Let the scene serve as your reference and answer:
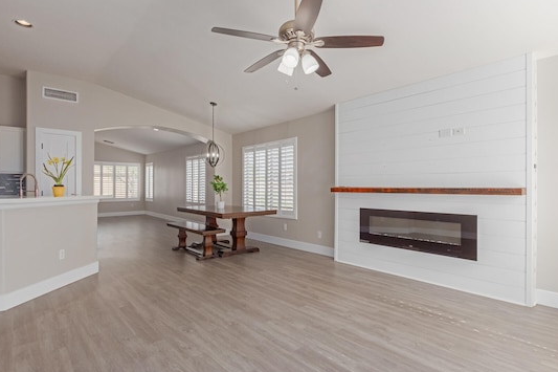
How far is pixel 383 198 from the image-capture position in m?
4.51

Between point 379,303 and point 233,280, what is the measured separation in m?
1.88

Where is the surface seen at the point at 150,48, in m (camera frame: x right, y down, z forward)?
(-1.87, -2.00, 4.55)

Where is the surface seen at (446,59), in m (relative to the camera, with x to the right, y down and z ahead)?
(1.94, -1.46, 3.51)

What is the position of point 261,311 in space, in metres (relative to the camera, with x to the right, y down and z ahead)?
(-0.18, 1.27, 3.11)

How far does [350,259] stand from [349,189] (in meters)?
1.16

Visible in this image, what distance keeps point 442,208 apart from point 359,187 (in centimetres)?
126

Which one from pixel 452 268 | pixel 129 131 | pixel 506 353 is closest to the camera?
pixel 506 353

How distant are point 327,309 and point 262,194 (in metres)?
4.10

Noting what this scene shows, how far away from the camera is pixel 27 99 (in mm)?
5491

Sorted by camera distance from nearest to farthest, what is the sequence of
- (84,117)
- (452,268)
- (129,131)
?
(452,268)
(84,117)
(129,131)

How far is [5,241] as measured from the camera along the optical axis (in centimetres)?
319

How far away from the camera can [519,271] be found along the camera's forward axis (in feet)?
10.6

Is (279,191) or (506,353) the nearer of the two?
(506,353)

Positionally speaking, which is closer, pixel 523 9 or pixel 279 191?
pixel 523 9

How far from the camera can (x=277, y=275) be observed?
4376mm

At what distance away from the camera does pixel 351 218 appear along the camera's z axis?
16.3 feet

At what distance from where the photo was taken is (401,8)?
2886 millimetres

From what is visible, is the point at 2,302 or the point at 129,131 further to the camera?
the point at 129,131

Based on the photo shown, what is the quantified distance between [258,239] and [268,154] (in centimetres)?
199

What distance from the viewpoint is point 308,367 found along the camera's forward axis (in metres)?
2.15

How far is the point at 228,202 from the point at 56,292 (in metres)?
4.55

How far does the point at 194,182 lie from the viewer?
9.76 metres
